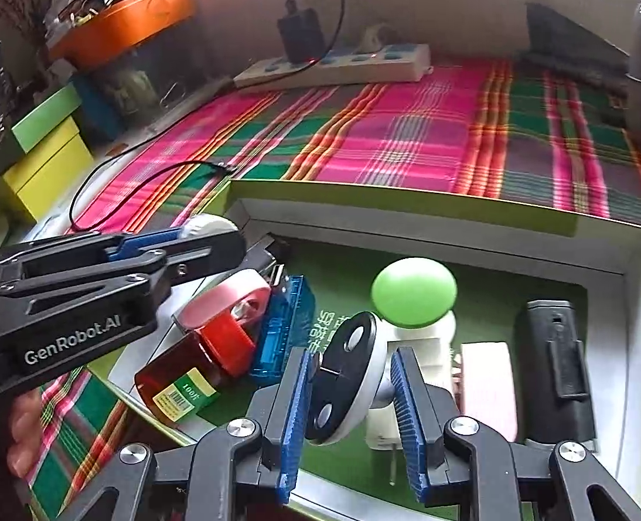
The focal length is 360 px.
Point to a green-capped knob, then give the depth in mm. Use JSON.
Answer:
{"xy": [413, 293], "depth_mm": 136}

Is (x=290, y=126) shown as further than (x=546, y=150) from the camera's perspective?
Yes

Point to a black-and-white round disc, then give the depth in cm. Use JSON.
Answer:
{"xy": [347, 380], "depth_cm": 10.0}

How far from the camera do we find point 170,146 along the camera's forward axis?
16.03 inches

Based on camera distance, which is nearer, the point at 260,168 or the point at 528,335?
the point at 528,335

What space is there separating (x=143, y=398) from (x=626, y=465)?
0.662 feet

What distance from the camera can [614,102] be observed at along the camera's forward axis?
25.2cm

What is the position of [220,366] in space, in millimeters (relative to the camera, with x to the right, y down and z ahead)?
(-44, 45, 147)

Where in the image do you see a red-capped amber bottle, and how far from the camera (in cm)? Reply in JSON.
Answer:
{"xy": [192, 374], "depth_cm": 14.1}

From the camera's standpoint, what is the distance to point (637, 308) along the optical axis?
11.4 cm

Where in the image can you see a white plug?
[420, 350]

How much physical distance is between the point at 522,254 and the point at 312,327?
0.113m

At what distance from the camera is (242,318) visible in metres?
0.159

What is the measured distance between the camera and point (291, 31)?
15.19 inches

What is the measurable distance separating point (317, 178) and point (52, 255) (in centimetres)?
18.7

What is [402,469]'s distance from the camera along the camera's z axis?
0.392 ft

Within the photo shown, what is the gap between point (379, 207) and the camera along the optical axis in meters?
0.188

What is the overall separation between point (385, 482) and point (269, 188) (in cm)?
17.2

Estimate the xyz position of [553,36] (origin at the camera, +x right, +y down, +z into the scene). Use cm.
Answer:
(26.4, -26.6, 29.4)

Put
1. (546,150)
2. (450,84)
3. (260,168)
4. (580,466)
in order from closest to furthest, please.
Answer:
(580,466), (546,150), (260,168), (450,84)

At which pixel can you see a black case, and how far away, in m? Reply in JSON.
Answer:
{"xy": [555, 368], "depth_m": 0.105}

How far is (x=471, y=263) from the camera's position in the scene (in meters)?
0.175
